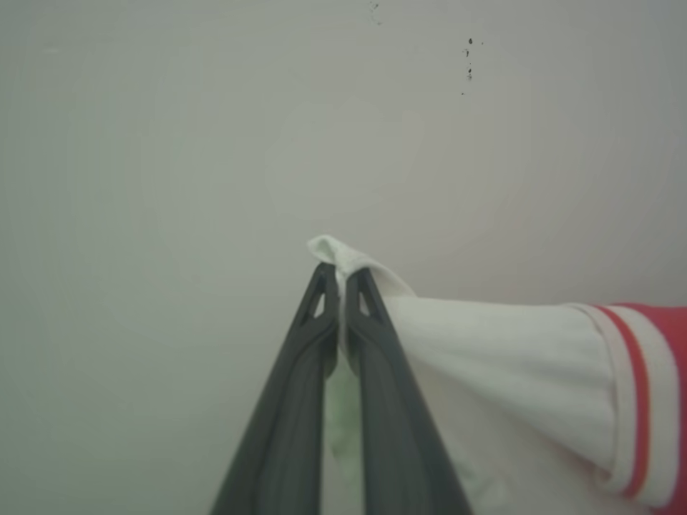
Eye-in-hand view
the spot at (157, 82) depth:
36.3 cm
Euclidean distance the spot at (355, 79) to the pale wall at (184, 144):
20.7 cm
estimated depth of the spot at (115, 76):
35.7 cm
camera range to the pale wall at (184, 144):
39.2 cm
